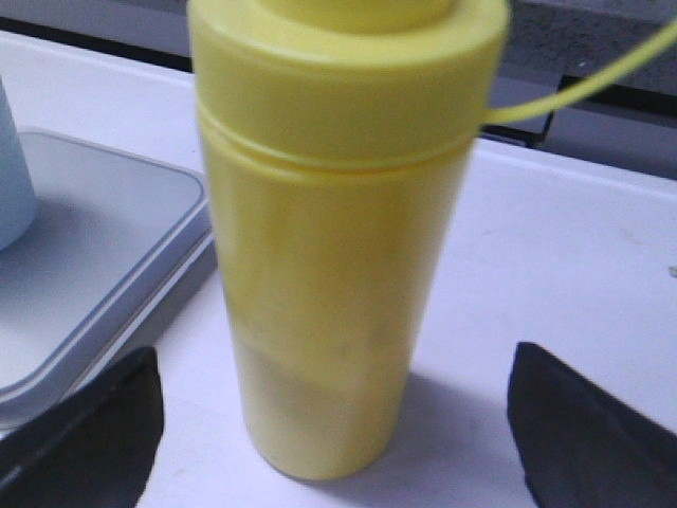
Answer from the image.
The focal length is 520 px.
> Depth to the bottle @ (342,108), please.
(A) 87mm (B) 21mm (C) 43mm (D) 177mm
(A) 87mm
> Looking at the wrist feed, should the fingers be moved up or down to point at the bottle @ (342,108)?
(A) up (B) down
(A) up
